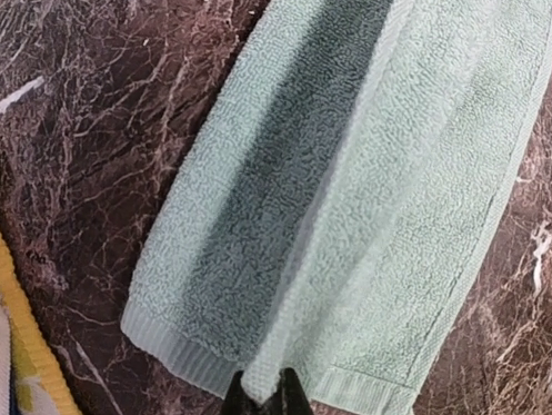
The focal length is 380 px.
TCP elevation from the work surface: 2.0 inches.
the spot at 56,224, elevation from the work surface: 0.0 inches.
